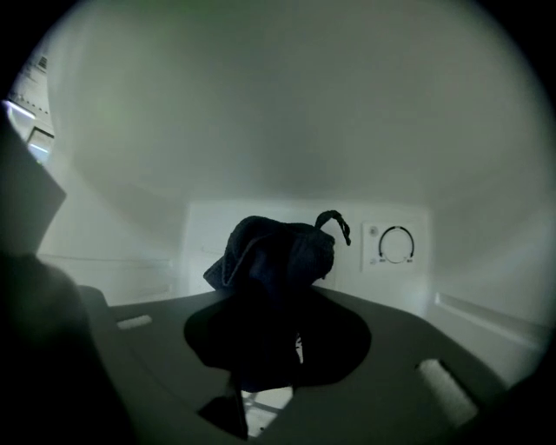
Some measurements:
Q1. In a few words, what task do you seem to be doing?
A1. Handling a dark cloth item

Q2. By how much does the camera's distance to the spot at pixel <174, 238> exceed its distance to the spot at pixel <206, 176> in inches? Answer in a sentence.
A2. Along the optical axis, the spot at pixel <174, 238> is offset behind the spot at pixel <206, 176> by 2.5 inches.

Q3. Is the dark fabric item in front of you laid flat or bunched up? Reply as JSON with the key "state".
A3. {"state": "bunched up"}

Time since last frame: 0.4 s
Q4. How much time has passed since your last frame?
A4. 0.4 s

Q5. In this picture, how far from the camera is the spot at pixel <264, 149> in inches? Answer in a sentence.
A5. The z-distance from the camera to the spot at pixel <264, 149> is 2.8 inches.

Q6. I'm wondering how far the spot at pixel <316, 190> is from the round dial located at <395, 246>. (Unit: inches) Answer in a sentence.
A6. The distance from the round dial located at <395, 246> to the spot at pixel <316, 190> is 4.0 inches.

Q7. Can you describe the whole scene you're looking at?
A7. A dark, bunched-up fabric item with a small loop sticking out sits in the middle of the view, above the dark parts of the gripper. Behind it are smooth, pale walls, with a small panel bearing a round marking to the right. A bit of the brighter room shows at the upper left.

